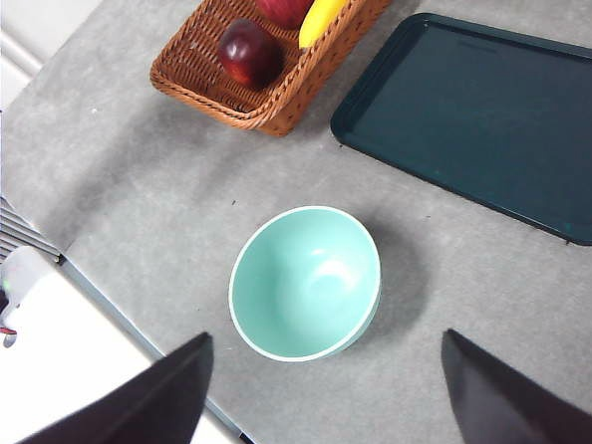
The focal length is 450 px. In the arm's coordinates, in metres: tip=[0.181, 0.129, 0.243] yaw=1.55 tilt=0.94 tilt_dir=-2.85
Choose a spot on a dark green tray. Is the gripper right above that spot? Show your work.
Dark green tray: pixel (497, 114)
Spot straight below the gripper: (451, 432)
Offset right in the image ≈ 0.072 m
Offset up in the image ≈ 0.248 m
Image right, in the arm's axes = (cos(yaw), sin(yaw)) = (cos(1.55), sin(1.55)) = (0.021, 1.000)
Image up, in the arm's axes = (-sin(yaw), cos(yaw)) = (-1.000, 0.021)
Move = offset right * image right + offset up * image up = 0.072 * (0.021, 1.000) + 0.248 * (-1.000, 0.021) = (-0.246, 0.077) m
Goal = tip + move = (0.181, 0.129) + (-0.246, 0.077) = (-0.065, 0.206) m
Length of the move = sqrt((-0.246)^2 + 0.077^2) = 0.258 m
Lined up (within 0.02 m)? 0.258 >= 0.02, so no
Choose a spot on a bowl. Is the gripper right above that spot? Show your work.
Bowl: pixel (304, 282)
Spot straight below the gripper: (451, 432)
Offset right in the image ≈ -0.106 m
Offset up in the image ≈ 0.120 m
Image right, in the arm's axes = (cos(yaw), sin(yaw)) = (cos(1.55), sin(1.55)) = (0.021, 1.000)
Image up, in the arm's axes = (-sin(yaw), cos(yaw)) = (-1.000, 0.021)
Move = offset right * image right + offset up * image up = -0.106 * (0.021, 1.000) + 0.120 * (-1.000, 0.021) = (-0.122, -0.103) m
Goal = tip + move = (0.181, 0.129) + (-0.122, -0.103) = (0.059, 0.026) m
Length of the move = sqrt((-0.122)^2 + (-0.103)^2) = 0.160 m
Lined up (within 0.02 m)? 0.160 >= 0.02, so no
